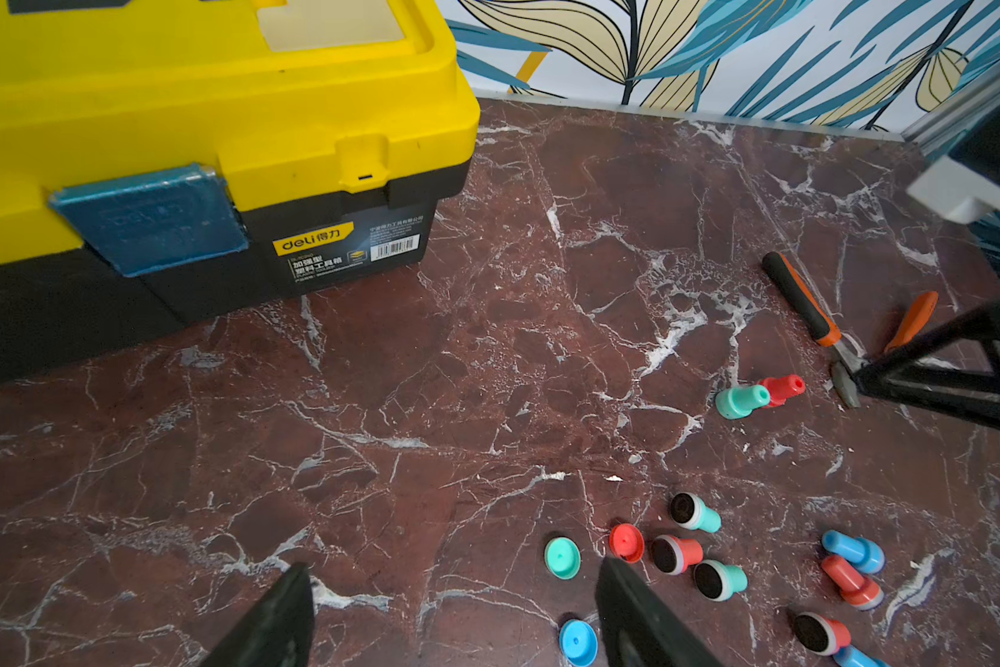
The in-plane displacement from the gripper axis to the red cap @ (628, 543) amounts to 5.4 in to the right and 7.3 in down.
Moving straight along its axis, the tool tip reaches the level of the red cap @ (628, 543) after 6.2 in.
